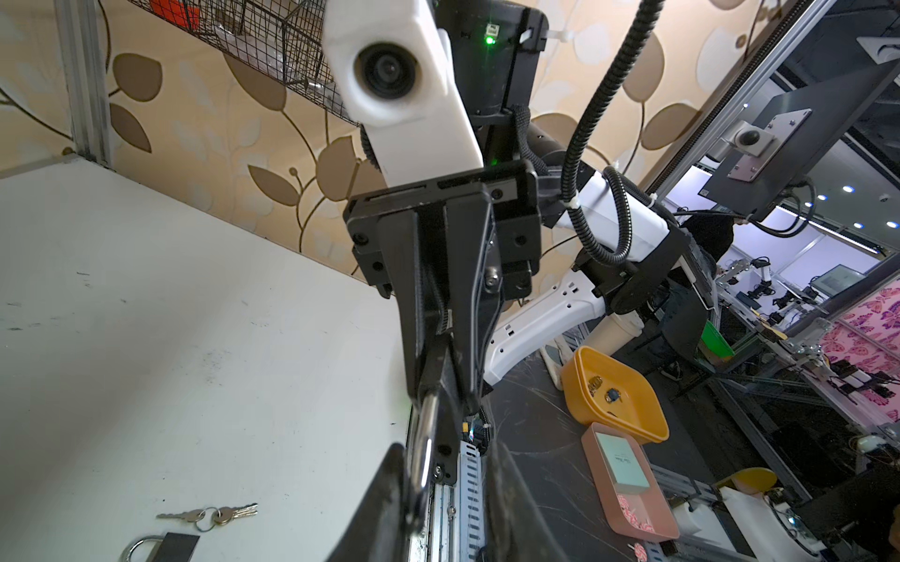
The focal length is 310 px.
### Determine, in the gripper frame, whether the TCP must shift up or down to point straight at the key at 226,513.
down

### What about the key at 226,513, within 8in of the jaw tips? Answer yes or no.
no

